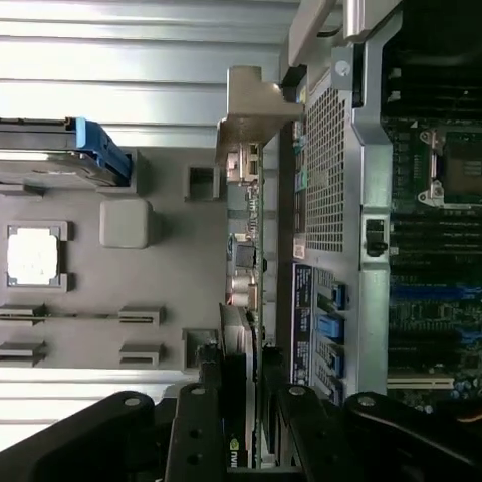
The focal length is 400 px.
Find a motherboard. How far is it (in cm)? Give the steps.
Position in the image: (465, 260)
Edge pixels: (461, 125), (465, 398)
Size in pixels = √((465 - 461)² + (398 - 125)²) = 273 px
Actual size ≈ 25.2 cm
Depth = focal length × actual size / size in pixels = 400 × 25.2 / 273 = 36.9 cm
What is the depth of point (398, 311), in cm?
36.3
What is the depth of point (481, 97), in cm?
35.9
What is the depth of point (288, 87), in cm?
35.6
